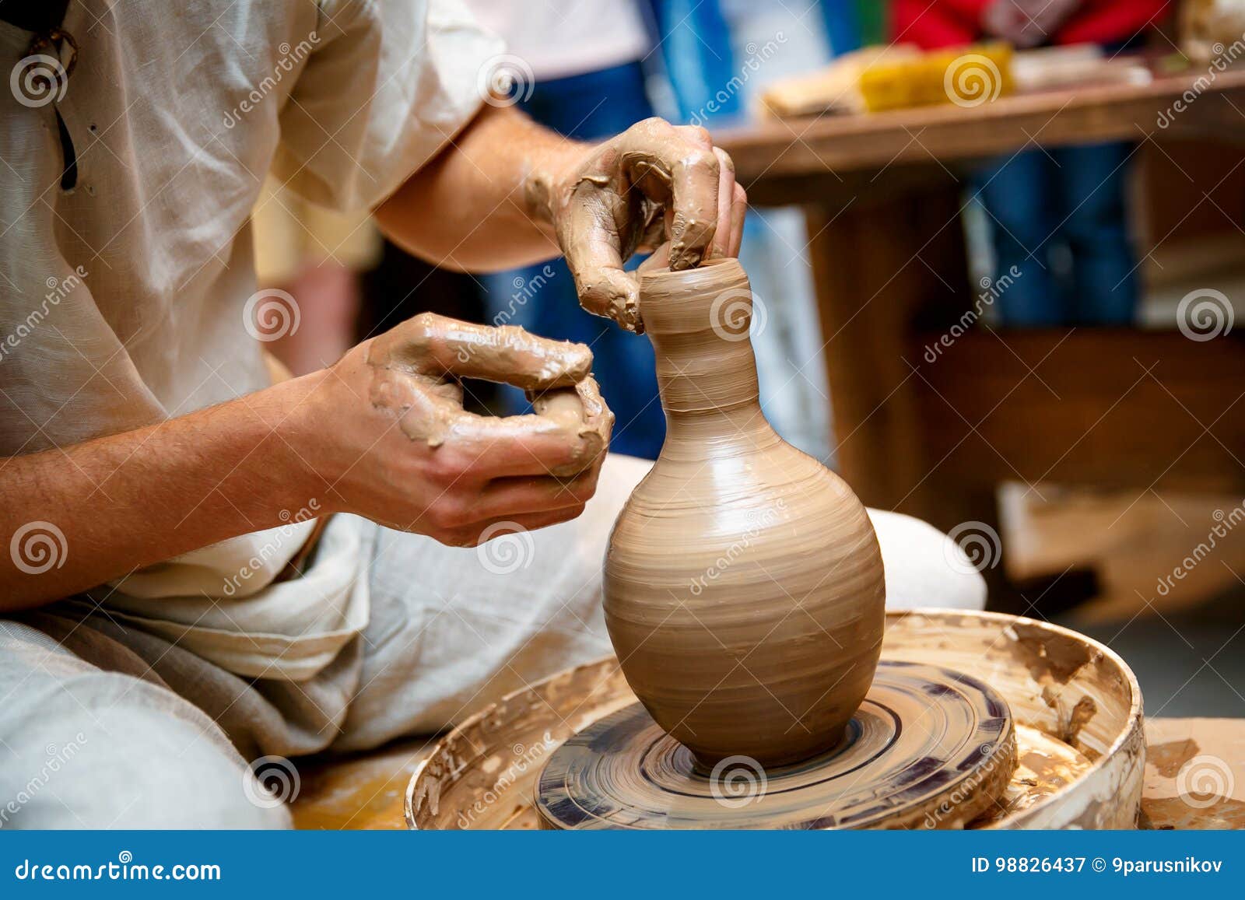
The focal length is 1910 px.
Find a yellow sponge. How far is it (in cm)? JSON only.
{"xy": [939, 78], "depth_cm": 169.8}
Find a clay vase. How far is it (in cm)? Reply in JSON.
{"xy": [736, 551], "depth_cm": 95.3}
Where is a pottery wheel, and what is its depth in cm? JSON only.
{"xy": [839, 787], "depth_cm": 94.6}
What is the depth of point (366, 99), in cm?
124.6
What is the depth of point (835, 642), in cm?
95.5
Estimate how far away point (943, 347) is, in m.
1.86
